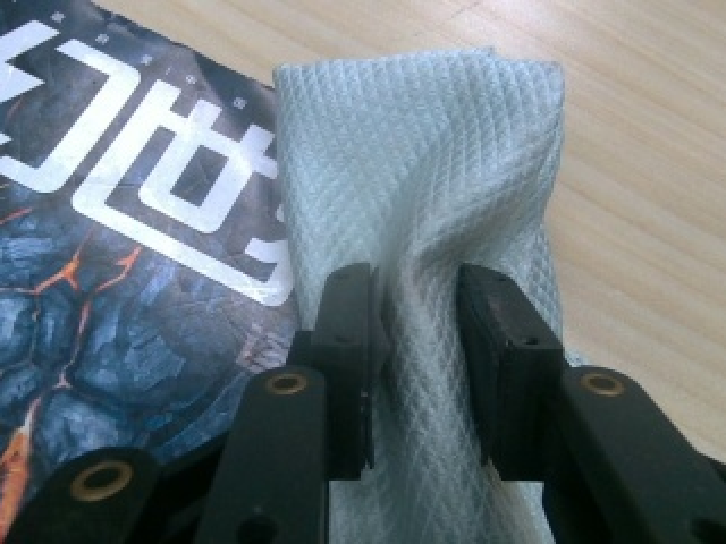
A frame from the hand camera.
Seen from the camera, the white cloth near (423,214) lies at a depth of 0.087 m.
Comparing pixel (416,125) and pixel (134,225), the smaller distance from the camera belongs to pixel (416,125).
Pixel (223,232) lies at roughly 0.129 m from the camera.
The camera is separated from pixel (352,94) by 0.103 m.
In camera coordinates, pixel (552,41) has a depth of 0.165 m.
